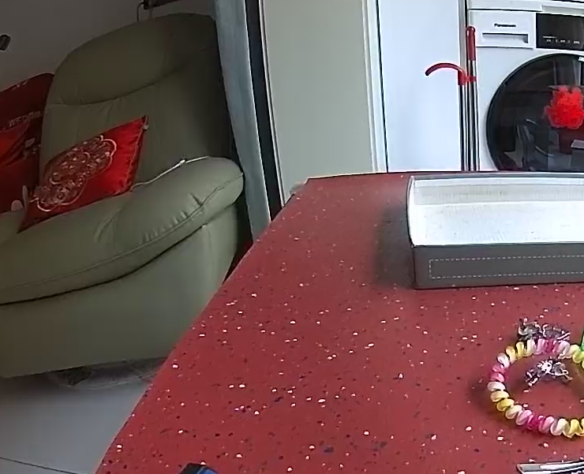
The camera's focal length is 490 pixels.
nearer item, the point at (93, 469) vs the point at (432, 270) ... the point at (432, 270)
nearer of the point at (520, 237) and the point at (537, 267) ... the point at (537, 267)
the point at (579, 269) camera range ... 327 millimeters
the point at (579, 269) to the point at (252, 270) dist ... 290 millimeters
camera range to the point at (252, 270) ... 462 millimeters
range to the point at (422, 330) ... 313 millimeters
